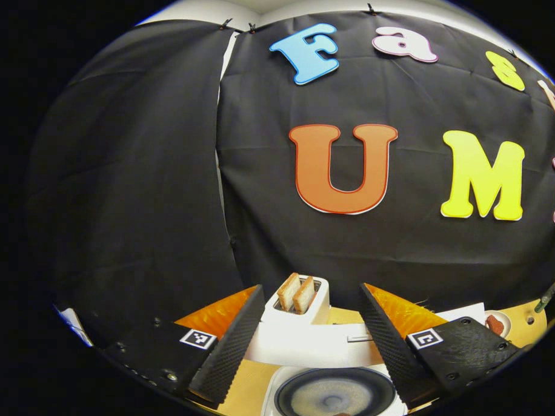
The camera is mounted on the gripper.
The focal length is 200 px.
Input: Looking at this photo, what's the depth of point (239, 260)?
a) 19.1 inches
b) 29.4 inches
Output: b
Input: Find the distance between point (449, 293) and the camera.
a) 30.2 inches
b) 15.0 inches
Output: b
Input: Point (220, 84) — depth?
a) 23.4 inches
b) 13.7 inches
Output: a
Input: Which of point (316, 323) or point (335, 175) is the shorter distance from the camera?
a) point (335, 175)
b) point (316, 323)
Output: b
